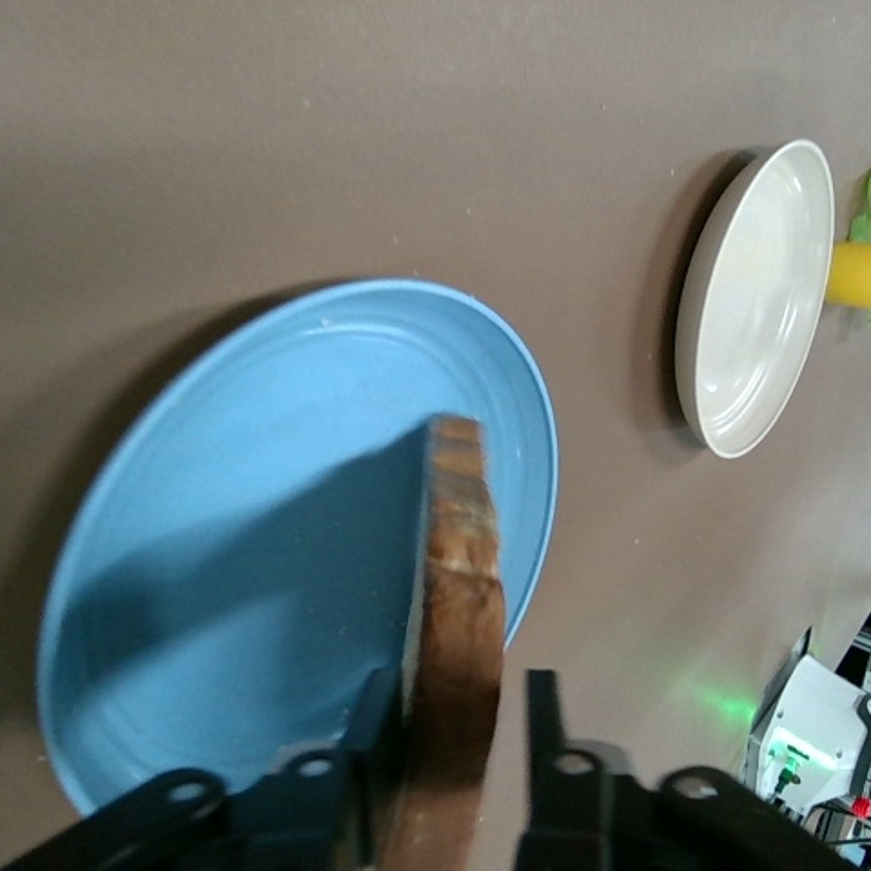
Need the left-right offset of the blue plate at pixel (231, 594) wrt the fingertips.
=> 7.5 cm left.
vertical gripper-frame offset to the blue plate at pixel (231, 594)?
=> 1.1 cm up.
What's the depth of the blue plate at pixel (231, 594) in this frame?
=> 21.5 cm.
